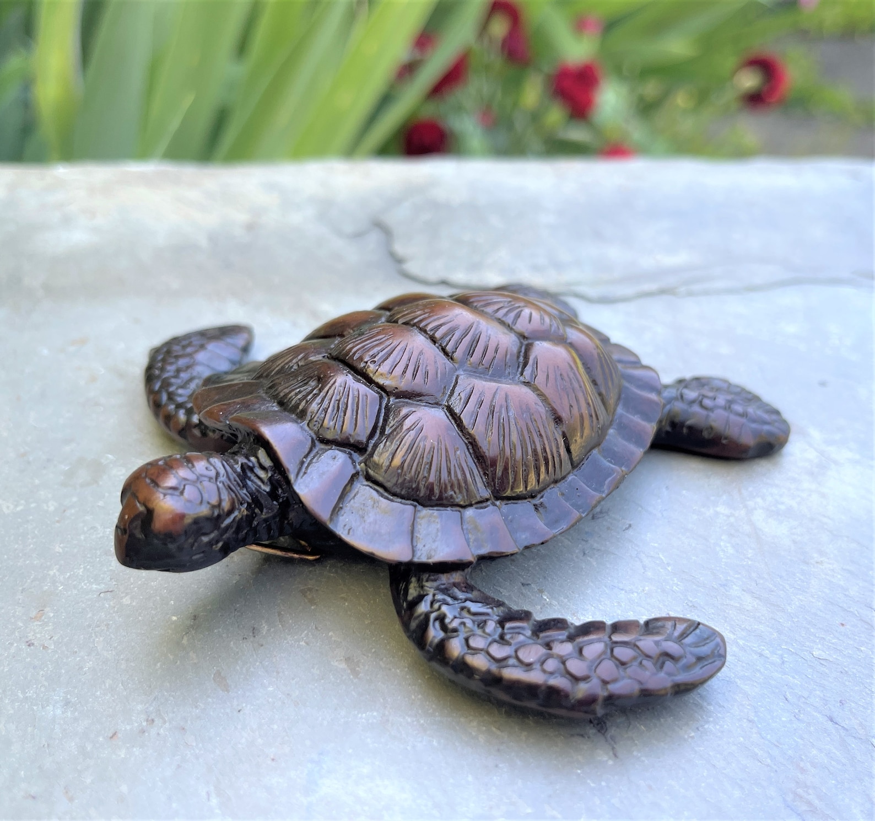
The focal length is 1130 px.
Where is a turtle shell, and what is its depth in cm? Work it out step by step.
Position in the image: (446, 424)
Opposite edges: (208, 424), (655, 420)
Apparent size = √((655 − 208)² + (424 − 420)²) = 447 px
Physical size ≈ 9.4 cm
Distance from the camera = focal length × physical size ÷ apparent size = 1130 × 9.4 ÷ 447 = 23.8 cm
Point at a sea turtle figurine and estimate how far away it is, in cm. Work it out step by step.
Position in the image: (436, 475)
Opposite edges: (157, 417), (777, 448)
Apparent size = √((777 − 157)² + (448 − 417)²) = 621 px
Physical size ≈ 12.8 cm
Distance from the camera = focal length × physical size ÷ apparent size = 1130 × 12.8 ÷ 621 = 23.3 cm
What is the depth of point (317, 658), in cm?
22.6
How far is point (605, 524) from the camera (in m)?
0.260
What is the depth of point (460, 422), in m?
0.235
